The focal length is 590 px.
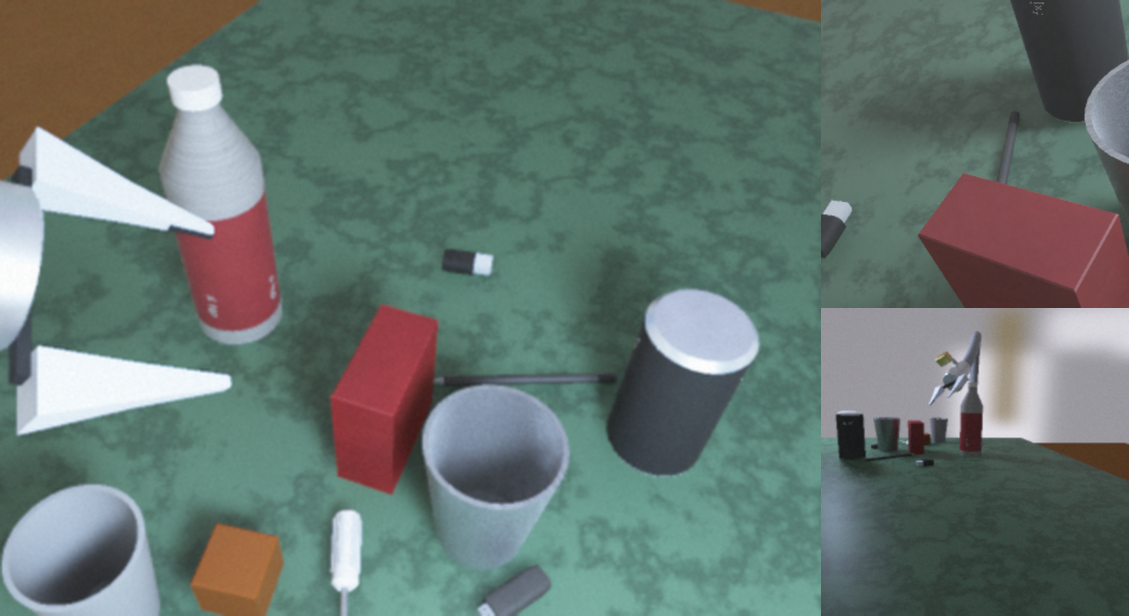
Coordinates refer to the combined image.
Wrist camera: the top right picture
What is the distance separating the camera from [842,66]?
1.903 ft

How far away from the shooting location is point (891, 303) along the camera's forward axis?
1.173 ft

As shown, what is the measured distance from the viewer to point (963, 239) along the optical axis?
0.830ft

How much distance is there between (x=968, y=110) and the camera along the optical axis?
18.43 inches

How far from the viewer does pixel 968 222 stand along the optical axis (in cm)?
25.9

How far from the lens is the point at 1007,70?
488mm

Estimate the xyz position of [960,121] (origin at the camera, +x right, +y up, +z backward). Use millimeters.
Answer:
(-11, 25, -461)

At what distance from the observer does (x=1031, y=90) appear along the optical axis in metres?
0.460

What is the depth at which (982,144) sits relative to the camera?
43.4 cm

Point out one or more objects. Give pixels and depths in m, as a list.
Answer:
- box [1038, 272]: 0.229 m
- can [1065, 8]: 0.348 m
